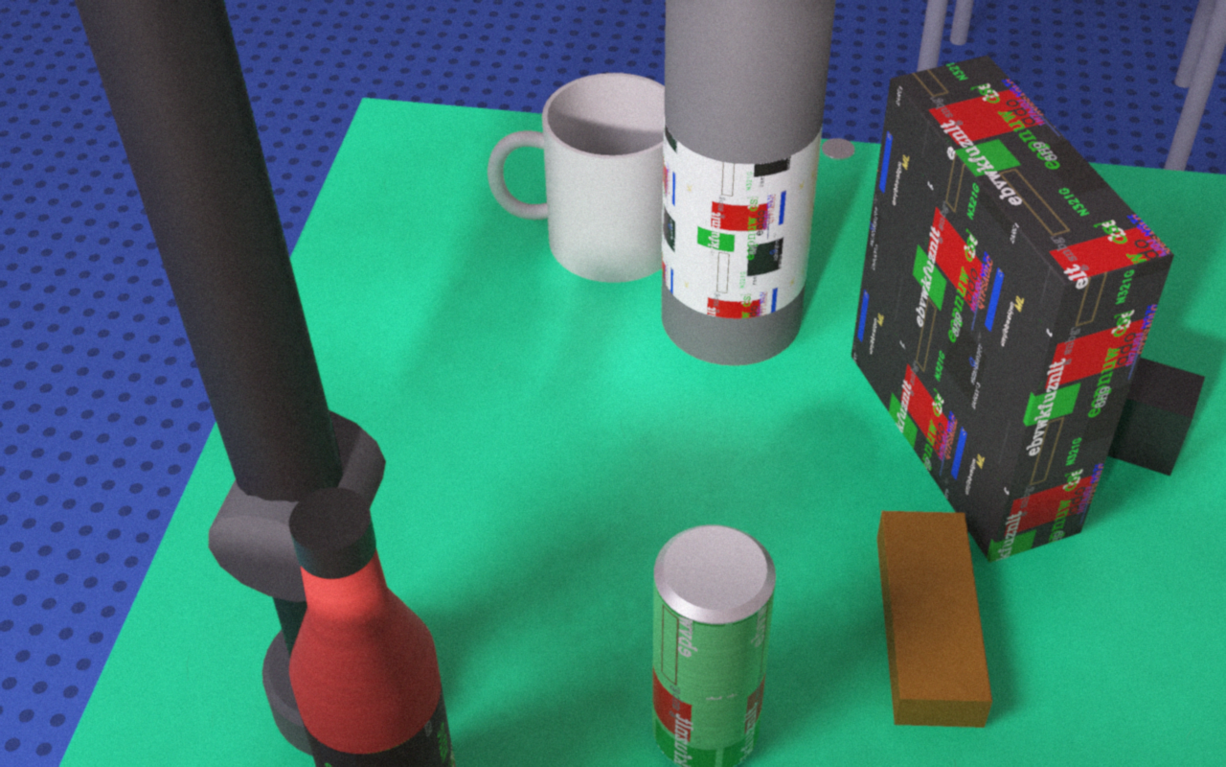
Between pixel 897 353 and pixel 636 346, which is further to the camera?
pixel 636 346

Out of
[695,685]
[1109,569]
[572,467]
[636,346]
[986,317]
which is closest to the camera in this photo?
[695,685]

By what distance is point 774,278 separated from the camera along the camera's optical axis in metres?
0.90

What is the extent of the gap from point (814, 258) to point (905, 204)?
0.627ft

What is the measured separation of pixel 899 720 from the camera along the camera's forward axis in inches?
30.11

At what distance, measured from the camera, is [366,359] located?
0.95 m

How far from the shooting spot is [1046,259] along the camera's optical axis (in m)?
0.70

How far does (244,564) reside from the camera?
2.155 feet

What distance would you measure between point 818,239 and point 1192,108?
137.6 centimetres

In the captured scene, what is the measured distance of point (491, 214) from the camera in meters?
1.04

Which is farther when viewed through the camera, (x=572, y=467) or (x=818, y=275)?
(x=818, y=275)

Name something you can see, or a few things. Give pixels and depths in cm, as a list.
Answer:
- mug (596,190): 94.0 cm
- bottle (361,648): 60.0 cm

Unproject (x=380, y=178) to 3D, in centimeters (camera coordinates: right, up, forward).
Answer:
(-16.1, 14.1, 106.8)

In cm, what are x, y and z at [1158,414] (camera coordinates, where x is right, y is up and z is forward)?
(30.0, -1.7, 85.0)

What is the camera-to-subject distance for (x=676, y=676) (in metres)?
0.70

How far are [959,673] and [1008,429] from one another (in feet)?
0.41

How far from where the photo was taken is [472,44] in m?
2.69

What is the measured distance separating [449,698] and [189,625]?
148 millimetres
